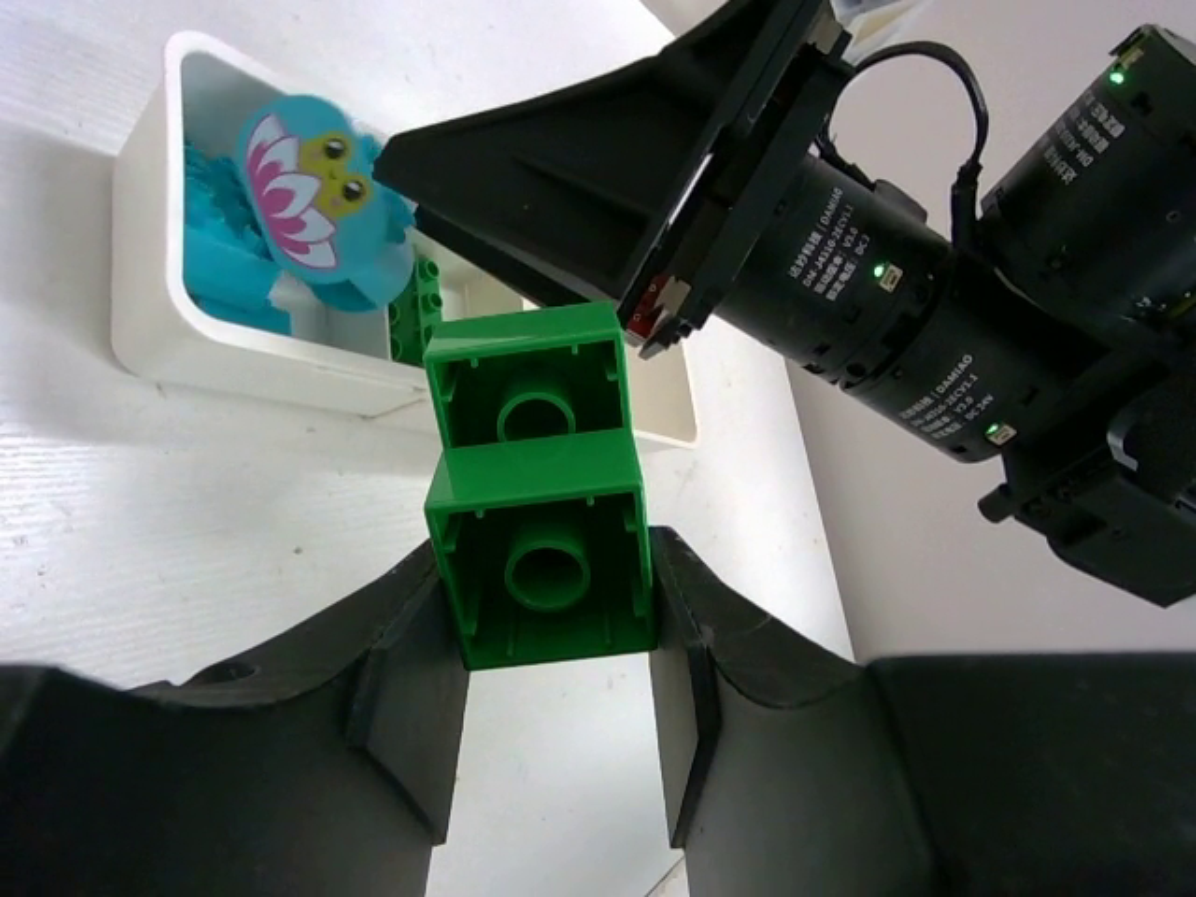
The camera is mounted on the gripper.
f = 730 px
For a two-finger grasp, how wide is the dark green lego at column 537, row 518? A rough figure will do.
Something like 3 cm.
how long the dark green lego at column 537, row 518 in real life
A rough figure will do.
Somewhere around 6 cm.
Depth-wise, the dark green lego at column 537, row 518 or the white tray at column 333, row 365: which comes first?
The dark green lego, it seems.
